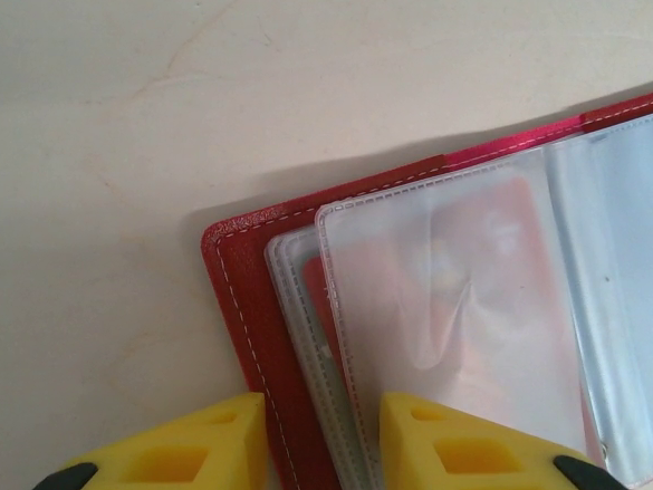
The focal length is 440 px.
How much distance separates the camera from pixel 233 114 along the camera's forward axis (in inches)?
3.76

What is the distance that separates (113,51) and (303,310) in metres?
0.07

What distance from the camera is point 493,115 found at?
4.44 inches

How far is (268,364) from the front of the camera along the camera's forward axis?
0.10m

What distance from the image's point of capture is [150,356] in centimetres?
9.2

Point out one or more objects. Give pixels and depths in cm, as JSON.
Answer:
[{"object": "table", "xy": [94, 152], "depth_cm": 8.8}]

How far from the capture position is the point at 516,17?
114 millimetres

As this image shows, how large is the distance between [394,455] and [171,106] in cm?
8.2

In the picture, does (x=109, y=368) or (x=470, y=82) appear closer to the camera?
(x=109, y=368)

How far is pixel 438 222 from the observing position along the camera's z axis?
0.10 m

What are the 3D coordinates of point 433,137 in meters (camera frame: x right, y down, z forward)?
(0.026, -0.026, 0.108)

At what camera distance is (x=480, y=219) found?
10.3 cm

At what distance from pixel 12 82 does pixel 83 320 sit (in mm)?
49

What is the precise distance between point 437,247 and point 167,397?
67 mm

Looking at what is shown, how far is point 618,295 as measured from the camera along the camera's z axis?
0.391 ft

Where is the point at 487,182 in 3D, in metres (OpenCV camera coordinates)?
(0.038, -0.015, 0.104)

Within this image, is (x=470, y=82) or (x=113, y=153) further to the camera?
(x=470, y=82)
